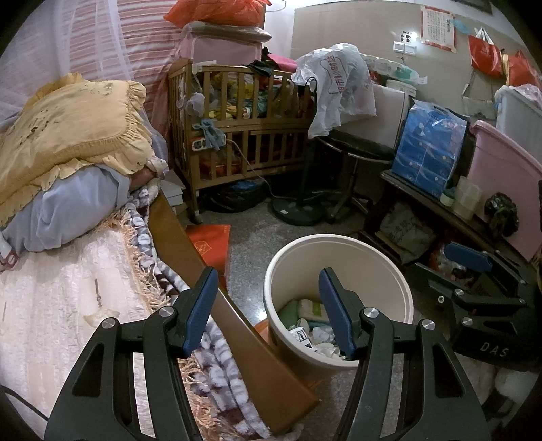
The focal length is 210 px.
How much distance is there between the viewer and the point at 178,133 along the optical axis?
1059mm

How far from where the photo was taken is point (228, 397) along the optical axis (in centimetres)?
16.0

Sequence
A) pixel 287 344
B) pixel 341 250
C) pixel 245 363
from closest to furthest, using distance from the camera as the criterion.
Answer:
pixel 245 363 < pixel 287 344 < pixel 341 250

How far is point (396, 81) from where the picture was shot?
2.611ft

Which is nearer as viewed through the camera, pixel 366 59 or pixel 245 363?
pixel 245 363

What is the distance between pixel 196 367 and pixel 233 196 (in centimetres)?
104.4

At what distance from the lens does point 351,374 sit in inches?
21.17

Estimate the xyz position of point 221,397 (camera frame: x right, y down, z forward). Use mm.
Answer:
(-50, 188, 159)

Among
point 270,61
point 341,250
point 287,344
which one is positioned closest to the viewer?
point 287,344

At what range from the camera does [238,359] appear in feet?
0.690

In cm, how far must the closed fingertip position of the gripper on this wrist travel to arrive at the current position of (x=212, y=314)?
17.6

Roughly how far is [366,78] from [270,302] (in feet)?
3.411

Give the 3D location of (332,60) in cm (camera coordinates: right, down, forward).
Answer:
(29.4, -72.7, 70.5)

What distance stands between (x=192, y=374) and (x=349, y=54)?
1.171 m

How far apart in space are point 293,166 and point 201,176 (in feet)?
2.012

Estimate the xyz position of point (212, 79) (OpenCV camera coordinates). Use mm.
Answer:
(-256, -650, 776)

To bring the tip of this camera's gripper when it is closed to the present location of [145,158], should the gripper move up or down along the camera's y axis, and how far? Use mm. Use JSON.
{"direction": "up", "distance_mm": 173}

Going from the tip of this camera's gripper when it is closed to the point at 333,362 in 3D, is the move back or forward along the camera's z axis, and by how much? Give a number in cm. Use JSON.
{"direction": "forward", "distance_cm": 7.8}

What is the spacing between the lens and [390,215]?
910 millimetres

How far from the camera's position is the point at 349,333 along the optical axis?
70 millimetres

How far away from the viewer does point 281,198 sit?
134.9 centimetres

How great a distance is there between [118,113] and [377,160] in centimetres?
104.1

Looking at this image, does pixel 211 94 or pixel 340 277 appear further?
pixel 211 94

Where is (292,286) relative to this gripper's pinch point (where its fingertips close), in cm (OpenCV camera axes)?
(5.5, 10.8, 31.2)

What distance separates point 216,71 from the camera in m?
0.749

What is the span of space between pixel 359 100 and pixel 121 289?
1150mm
